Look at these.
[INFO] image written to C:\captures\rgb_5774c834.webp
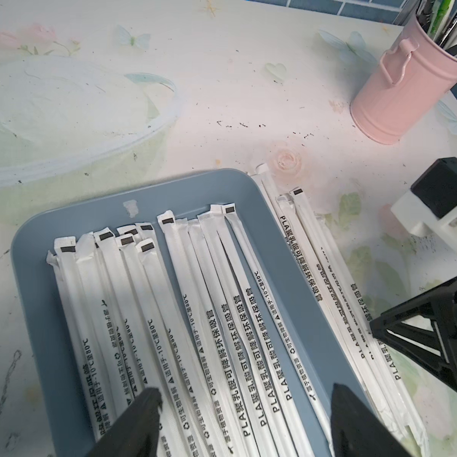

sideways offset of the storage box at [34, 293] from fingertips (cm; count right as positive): -13.5
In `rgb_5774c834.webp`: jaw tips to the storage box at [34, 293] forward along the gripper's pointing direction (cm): 7.2
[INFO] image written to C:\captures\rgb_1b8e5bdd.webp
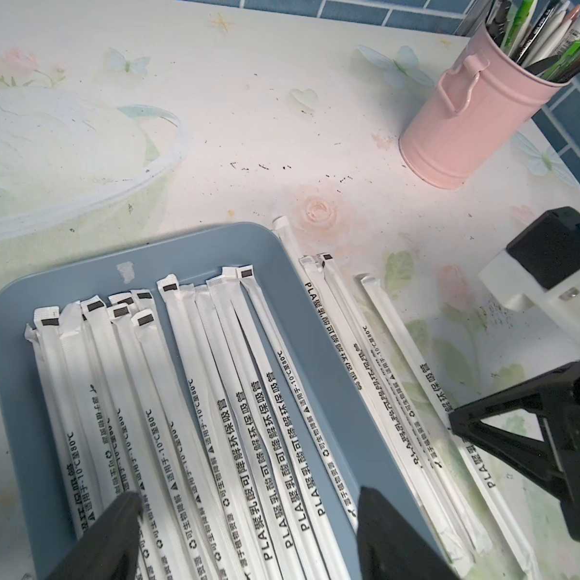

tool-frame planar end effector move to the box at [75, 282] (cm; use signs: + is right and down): (-10.7, -1.1)
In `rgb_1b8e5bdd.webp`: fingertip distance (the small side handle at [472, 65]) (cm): 37.3
